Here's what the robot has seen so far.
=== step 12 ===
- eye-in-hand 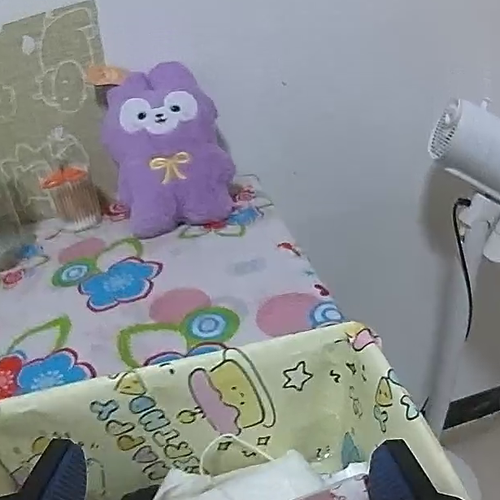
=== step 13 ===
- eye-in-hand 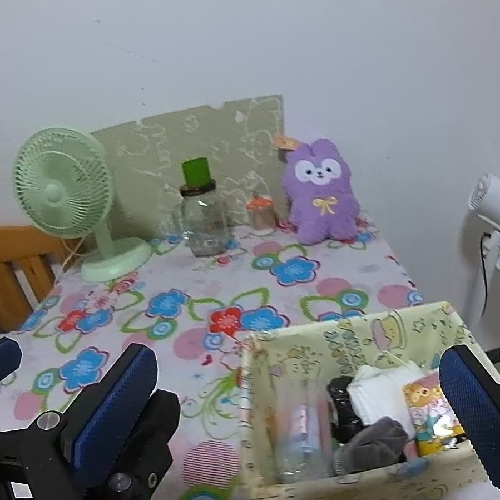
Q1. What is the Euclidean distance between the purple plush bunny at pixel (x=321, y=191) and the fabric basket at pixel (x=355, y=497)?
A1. ~53.4 centimeters

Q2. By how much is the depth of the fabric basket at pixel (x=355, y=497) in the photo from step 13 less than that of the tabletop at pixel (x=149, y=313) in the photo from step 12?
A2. 24.7 centimeters

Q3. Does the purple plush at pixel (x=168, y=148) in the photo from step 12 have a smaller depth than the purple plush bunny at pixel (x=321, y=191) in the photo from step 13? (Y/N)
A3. Y

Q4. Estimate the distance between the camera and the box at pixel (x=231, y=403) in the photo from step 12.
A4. ~21.7 centimeters

